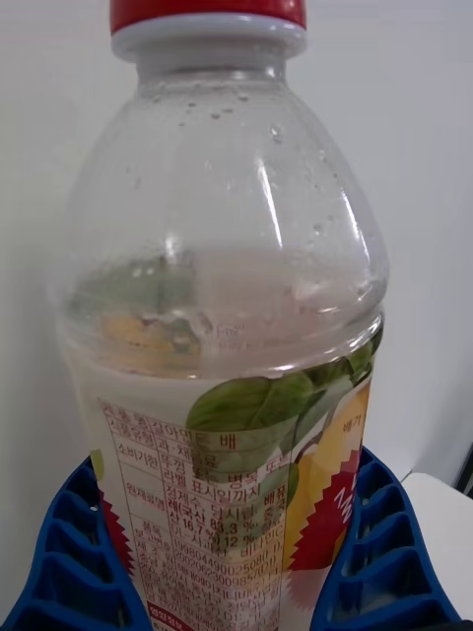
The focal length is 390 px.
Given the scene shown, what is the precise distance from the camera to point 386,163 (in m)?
0.286

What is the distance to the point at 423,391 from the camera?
0.551m

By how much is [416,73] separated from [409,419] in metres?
0.448

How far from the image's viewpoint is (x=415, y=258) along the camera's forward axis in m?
0.379

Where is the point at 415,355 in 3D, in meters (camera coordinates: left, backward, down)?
(-0.221, -0.474, 0.046)

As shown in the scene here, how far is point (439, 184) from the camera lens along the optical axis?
36.0 centimetres

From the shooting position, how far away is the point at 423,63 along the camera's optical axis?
281 mm

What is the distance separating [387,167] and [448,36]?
0.113 metres

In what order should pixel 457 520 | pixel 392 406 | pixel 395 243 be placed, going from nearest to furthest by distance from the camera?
1. pixel 395 243
2. pixel 392 406
3. pixel 457 520

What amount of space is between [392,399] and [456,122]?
30.7 cm

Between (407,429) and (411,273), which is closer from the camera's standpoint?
(411,273)

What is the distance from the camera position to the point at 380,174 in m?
0.285

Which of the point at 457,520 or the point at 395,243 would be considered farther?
the point at 457,520

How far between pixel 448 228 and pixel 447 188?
2.02 inches

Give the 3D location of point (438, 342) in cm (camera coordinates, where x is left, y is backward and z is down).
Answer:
(-27.1, -51.5, 3.3)

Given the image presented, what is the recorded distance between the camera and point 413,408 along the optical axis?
551 millimetres

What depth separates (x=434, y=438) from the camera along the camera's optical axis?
70.4 cm
